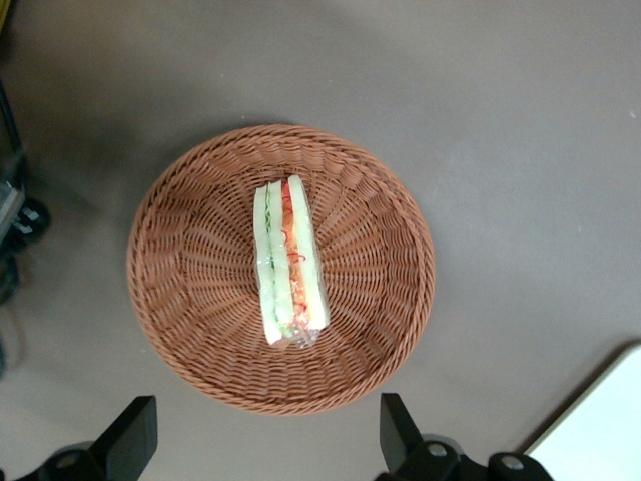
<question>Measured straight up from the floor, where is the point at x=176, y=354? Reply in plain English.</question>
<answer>Measured up from the floor, the point at x=176, y=354 is at 4.8 centimetres.</answer>
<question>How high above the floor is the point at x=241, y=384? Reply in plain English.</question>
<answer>Measured up from the floor, the point at x=241, y=384 is at 3.8 centimetres.</answer>
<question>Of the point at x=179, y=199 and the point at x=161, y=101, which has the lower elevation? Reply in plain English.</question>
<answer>The one that's lower is the point at x=161, y=101.</answer>
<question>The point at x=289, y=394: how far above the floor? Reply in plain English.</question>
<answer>The point at x=289, y=394 is 4.0 centimetres above the floor.</answer>
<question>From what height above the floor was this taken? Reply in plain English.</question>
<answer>The lens's height over the floor is 39.9 centimetres.</answer>
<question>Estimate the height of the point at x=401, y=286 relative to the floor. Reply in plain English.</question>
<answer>Relative to the floor, the height of the point at x=401, y=286 is 2.9 centimetres.</answer>
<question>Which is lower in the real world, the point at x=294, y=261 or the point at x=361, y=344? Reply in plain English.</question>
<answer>Of the point at x=294, y=261 and the point at x=361, y=344, the point at x=361, y=344 is lower.</answer>
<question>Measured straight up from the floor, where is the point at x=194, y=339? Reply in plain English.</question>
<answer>The point at x=194, y=339 is 2.6 centimetres above the floor.</answer>
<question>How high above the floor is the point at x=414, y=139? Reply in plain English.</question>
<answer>Measured up from the floor, the point at x=414, y=139 is at 0.0 centimetres.</answer>
